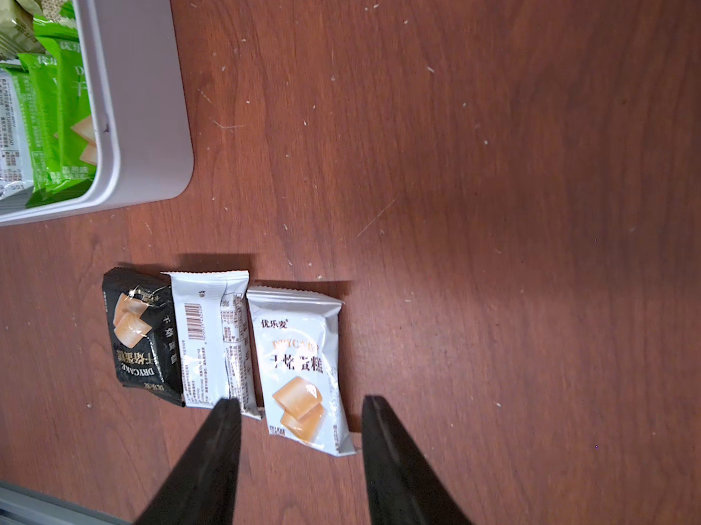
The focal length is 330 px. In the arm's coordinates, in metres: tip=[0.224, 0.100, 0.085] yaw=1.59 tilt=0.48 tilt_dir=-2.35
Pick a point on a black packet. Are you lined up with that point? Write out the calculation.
Black packet: pixel (143, 330)
Where the gripper would land: (362, 318)
Error right in the picture ~ -0.126 m
Error up in the picture ~ -0.018 m
Picture right, in the arm's axes = (cos(yaw), sin(yaw)) = (cos(1.59), sin(1.59)) = (-0.019, 1.000)
Picture up, in the arm's axes = (-sin(yaw), cos(yaw)) = (-1.000, -0.019)
Move = error right * picture right + error up * picture up = -0.126 * (-0.019, 1.000) + (-0.018) * (-1.000, -0.019) = (0.020, -0.126) m
Target = tip + move = (0.224, 0.100) + (0.020, -0.126) = (0.244, -0.026) m
Distance to move = sqrt(0.020**2 + (-0.126)**2) = 0.128 m
Lined up (within 0.02 m)? 0.128 >= 0.02, so no
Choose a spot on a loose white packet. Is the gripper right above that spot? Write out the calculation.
Loose white packet: pixel (299, 364)
Where the gripper would land: (362, 318)
Error right in the picture ~ -0.028 m
Error up in the picture ~ -0.020 m
Picture right, in the arm's axes = (cos(yaw), sin(yaw)) = (cos(1.59), sin(1.59)) = (-0.019, 1.000)
Picture up, in the arm's axes = (-sin(yaw), cos(yaw)) = (-1.000, -0.019)
Move = error right * picture right + error up * picture up = -0.028 * (-0.019, 1.000) + (-0.020) * (-1.000, -0.019) = (0.021, -0.028) m
Target = tip + move = (0.224, 0.100) + (0.021, -0.028) = (0.245, 0.072) m
Distance to move = sqrt(0.021**2 + (-0.028)**2) = 0.035 m
Lined up (within 0.02 m)? 0.035 >= 0.02, so no
